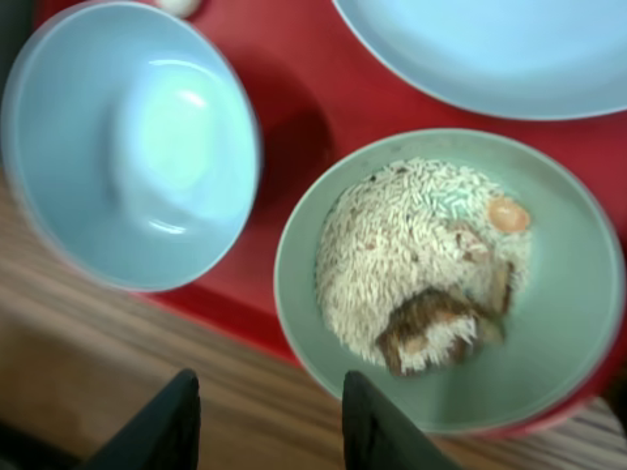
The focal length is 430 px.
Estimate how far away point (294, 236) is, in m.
0.172
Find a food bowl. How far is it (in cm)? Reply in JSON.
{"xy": [476, 397], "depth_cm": 17.3}
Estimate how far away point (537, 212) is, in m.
0.168
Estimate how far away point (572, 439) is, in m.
0.203
